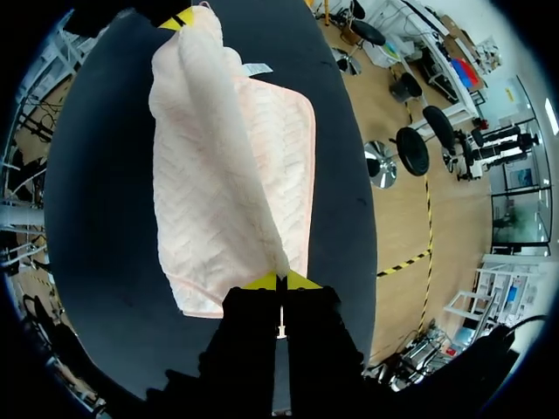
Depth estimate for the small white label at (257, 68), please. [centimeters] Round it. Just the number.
24
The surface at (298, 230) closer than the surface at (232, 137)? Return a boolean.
false
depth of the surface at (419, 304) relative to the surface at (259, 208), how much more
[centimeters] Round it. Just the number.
114
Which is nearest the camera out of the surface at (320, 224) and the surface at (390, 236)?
surface at (320, 224)
